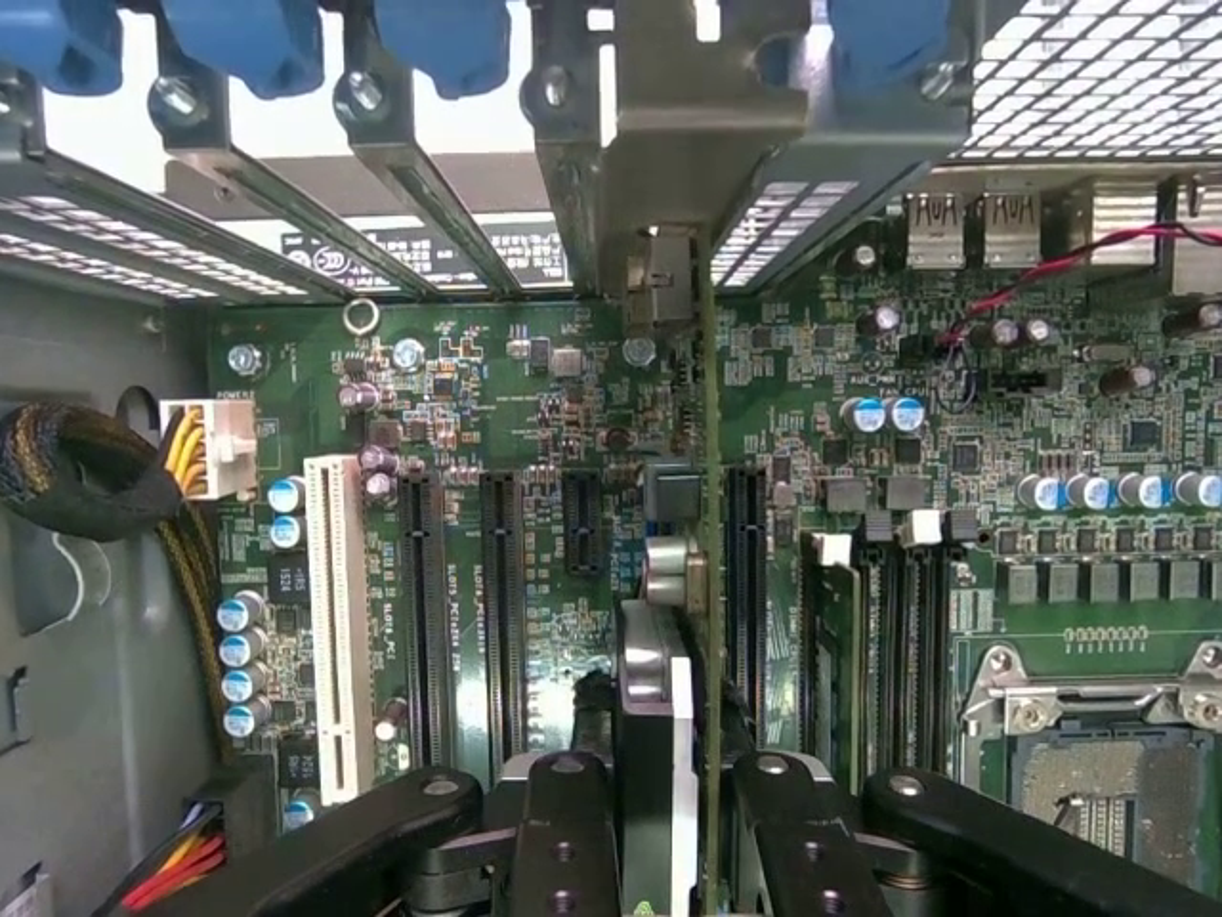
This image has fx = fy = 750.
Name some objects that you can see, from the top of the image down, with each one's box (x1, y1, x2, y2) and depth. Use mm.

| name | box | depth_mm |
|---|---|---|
| blue plastic latch | [162, 0, 325, 99] | 70 |
| blue plastic latch | [374, 0, 512, 99] | 72 |
| blue plastic latch | [827, 0, 949, 94] | 72 |
| silver cylindrical capacitor | [338, 382, 382, 413] | 186 |
| silver cylindrical capacitor | [840, 397, 886, 434] | 184 |
| white PCI slot | [304, 455, 374, 806] | 182 |
| black PCIe slot | [724, 468, 768, 743] | 187 |
| black PCIe slot | [561, 470, 603, 577] | 189 |
| black PCIe slot | [479, 472, 527, 779] | 191 |
| black PCIe slot | [397, 472, 454, 766] | 194 |
| silver cylindrical capacitor | [1117, 472, 1167, 510] | 184 |
| silver cylindrical capacitor | [1174, 472, 1222, 508] | 186 |
| silver cylindrical capacitor | [1016, 474, 1062, 512] | 185 |
| silver cylindrical capacitor | [1065, 474, 1111, 512] | 184 |
| silver cylindrical capacitor | [267, 476, 306, 516] | 185 |
| silver cylindrical capacitor | [216, 590, 265, 632] | 187 |
| silver cylindrical capacitor | [218, 627, 267, 669] | 186 |
| silver cylindrical capacitor | [221, 661, 269, 703] | 186 |
| silver cylindrical capacitor | [223, 695, 273, 739] | 187 |

